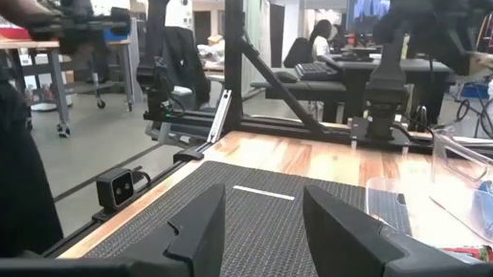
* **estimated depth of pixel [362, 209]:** 47 cm
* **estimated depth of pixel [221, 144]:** 73 cm
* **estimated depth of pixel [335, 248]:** 8 cm
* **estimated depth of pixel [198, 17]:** 412 cm
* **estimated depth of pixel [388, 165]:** 64 cm
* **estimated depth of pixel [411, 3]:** 42 cm
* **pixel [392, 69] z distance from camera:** 67 cm
